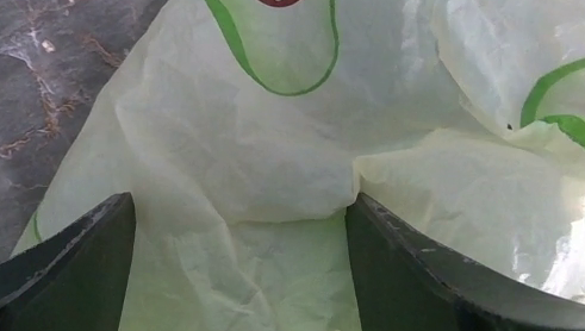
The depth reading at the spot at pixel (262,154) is fifteen centimetres.
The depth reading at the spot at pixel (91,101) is sixteen centimetres.
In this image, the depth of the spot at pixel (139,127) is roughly fifteen centimetres.
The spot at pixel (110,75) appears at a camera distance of sixteen centimetres.
